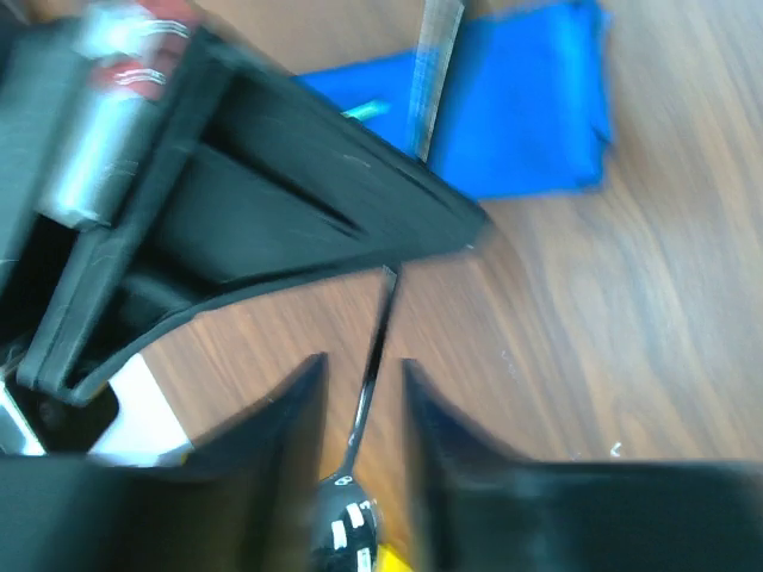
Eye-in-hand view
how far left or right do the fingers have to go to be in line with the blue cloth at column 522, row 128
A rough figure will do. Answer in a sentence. In the left-right direction, the blue cloth is displaced from the claw by 73 mm to the right.
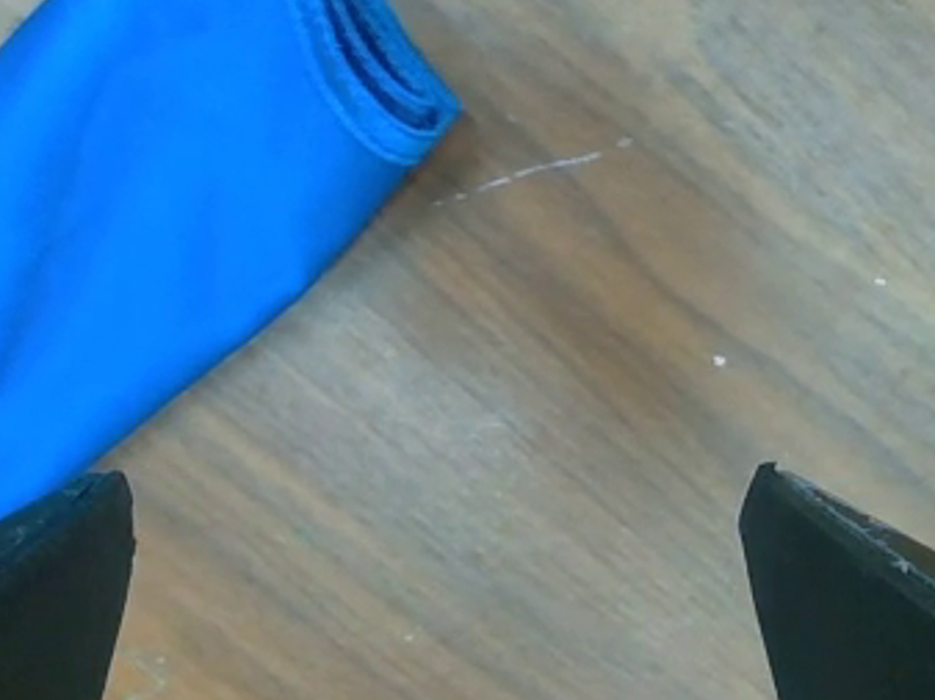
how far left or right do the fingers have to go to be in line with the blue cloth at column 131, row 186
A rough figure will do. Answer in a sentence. In the left-right direction, the blue cloth is displaced from the claw by 65 mm to the left.
